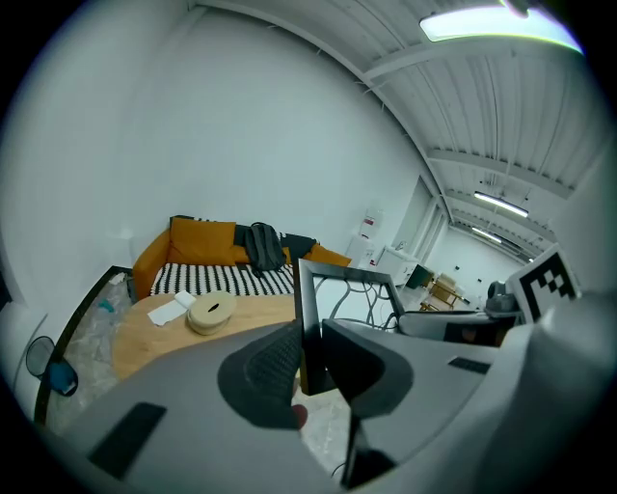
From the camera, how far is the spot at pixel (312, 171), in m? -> 1.46 m
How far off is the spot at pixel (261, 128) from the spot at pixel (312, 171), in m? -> 0.66 m
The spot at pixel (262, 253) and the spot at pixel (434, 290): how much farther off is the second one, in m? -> 2.37 m
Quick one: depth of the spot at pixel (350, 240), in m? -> 2.16 m
